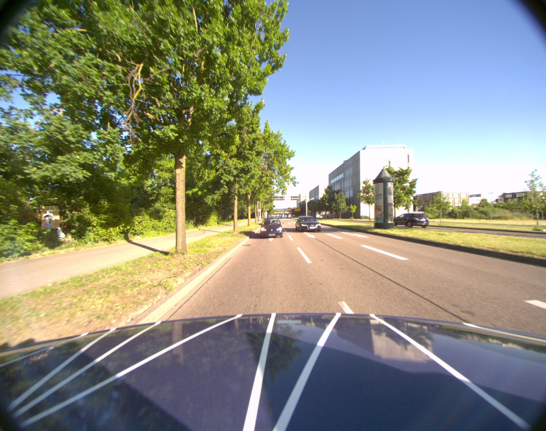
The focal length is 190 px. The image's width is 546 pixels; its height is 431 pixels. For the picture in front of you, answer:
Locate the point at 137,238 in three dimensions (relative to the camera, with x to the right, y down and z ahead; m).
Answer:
(-8.29, 1.29, 11.63)

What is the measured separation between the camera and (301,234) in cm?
1666

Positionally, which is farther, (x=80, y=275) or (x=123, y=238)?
(x=123, y=238)

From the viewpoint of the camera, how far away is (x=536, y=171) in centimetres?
1669

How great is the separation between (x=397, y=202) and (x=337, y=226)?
18.1 m

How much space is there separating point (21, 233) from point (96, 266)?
2.99m

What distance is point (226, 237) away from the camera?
47.7 ft

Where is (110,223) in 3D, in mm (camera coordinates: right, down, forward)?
(-8032, 300, 9432)

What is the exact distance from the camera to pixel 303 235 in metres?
16.1

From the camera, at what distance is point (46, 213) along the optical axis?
279 inches

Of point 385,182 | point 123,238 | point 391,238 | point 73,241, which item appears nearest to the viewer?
point 73,241

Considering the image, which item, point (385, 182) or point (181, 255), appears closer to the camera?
point (181, 255)

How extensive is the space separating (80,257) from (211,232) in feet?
39.0

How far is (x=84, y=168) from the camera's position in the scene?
183 inches

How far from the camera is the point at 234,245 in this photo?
34.8 feet

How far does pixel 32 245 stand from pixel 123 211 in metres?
3.12

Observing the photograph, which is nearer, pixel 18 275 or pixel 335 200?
pixel 18 275

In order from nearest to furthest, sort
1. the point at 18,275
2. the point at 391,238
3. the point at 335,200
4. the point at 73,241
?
the point at 18,275 → the point at 73,241 → the point at 391,238 → the point at 335,200

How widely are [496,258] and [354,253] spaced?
425 centimetres

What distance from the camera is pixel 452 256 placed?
23.6ft

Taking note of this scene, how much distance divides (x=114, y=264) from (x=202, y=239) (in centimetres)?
709

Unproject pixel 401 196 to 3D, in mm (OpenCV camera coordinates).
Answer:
(21694, -3576, 32743)

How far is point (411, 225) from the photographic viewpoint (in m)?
22.0
